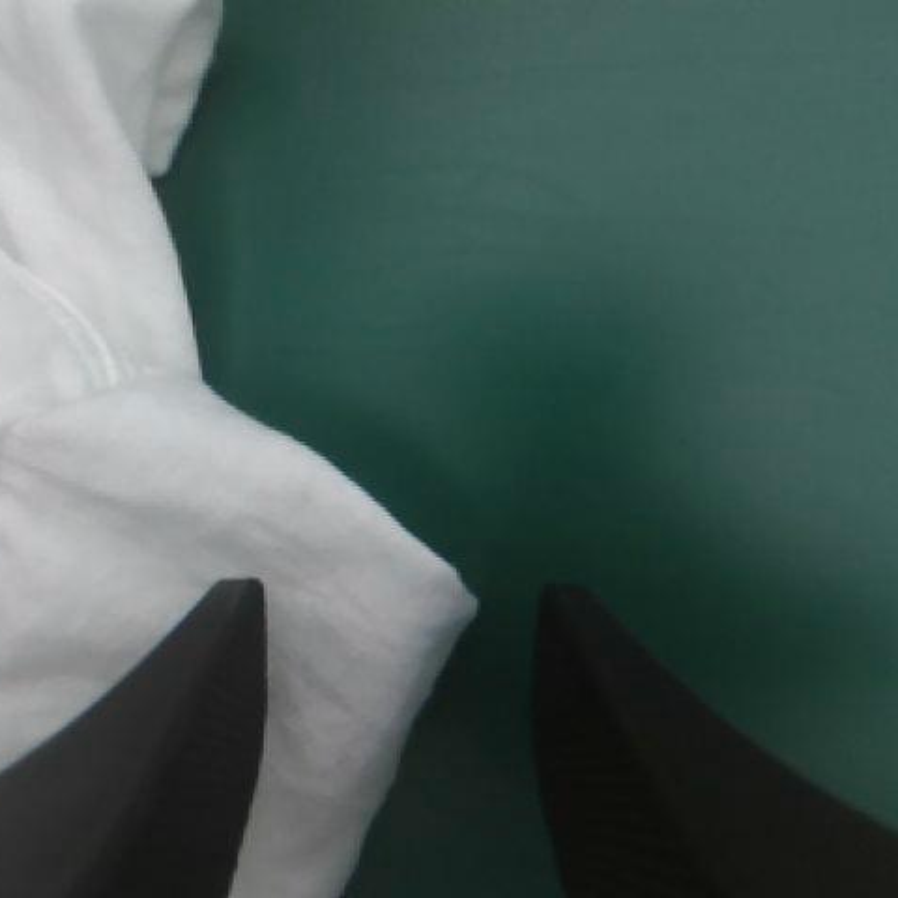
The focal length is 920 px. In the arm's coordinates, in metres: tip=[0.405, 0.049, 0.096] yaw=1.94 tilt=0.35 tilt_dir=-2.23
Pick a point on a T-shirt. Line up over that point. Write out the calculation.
T-shirt: pixel (167, 524)
Spot straight below the gripper: (399, 648)
Error right in the picture ≈ -0.032 m
Error up in the picture ≈ 0.015 m
Picture right, in the arm's axes = (cos(yaw), sin(yaw)) = (cos(1.94), sin(1.94)) = (-0.361, 0.933)
Picture up, in the arm's axes = (-sin(yaw), cos(yaw)) = (-0.933, -0.361)
Move = error right × picture right + error up × picture up = -0.032 × (-0.361, 0.933) + 0.015 × (-0.933, -0.361) = (-0.002, -0.035) m
Target = tip + move = (0.405, 0.049) + (-0.002, -0.035) = (0.403, 0.014) m
Distance to move = √((-0.002)² + (-0.035)²) = 0.035 m
Lined up already (within 0.02 m)? 0.035 ≥ 0.02, so no
